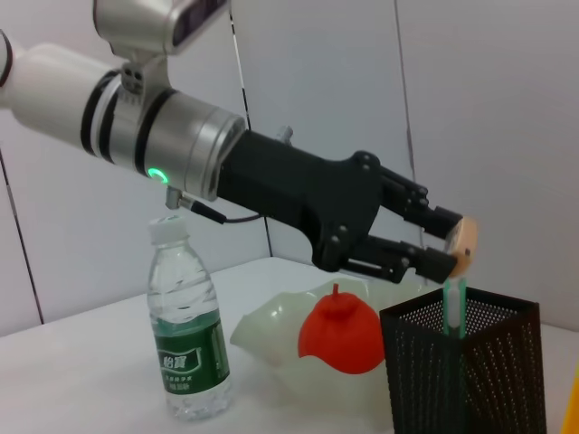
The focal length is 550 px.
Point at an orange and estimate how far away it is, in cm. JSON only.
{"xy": [342, 330], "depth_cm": 50.4}
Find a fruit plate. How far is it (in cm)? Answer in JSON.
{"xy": [270, 330], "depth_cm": 57.1}
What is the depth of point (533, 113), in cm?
51.9
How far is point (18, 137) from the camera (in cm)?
81.2
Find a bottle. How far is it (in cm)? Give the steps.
Location: (187, 340)
Edges: (151, 323), (219, 311)
Apparent size = sqrt((219 - 151)^2 + (323 - 311)^2) = 69 px
Actual size: about 5.8 cm
Distance from the camera = focal length * actual size / apparent size = 550 * 5.8 / 69 = 46.2 cm
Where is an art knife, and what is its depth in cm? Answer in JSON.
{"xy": [452, 307], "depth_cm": 37.9}
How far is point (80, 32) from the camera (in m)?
0.843
